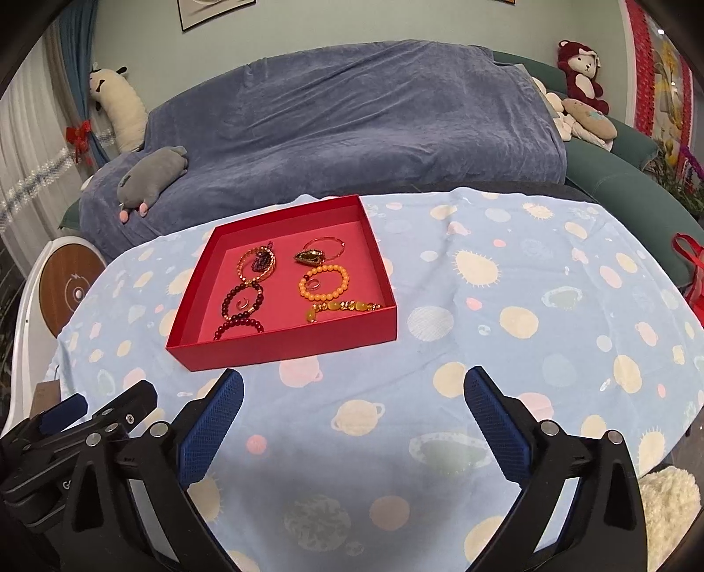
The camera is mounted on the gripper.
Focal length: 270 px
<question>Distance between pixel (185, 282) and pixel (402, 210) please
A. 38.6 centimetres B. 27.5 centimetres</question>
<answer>A</answer>
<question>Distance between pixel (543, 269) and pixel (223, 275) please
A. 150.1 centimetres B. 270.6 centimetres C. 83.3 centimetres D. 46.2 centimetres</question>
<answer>D</answer>
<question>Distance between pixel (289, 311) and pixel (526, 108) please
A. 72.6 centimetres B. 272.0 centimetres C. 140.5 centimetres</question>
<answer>C</answer>
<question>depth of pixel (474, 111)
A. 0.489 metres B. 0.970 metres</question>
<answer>B</answer>
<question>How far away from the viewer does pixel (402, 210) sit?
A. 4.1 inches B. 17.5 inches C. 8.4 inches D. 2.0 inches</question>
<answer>B</answer>
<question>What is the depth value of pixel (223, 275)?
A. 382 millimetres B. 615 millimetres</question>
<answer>A</answer>
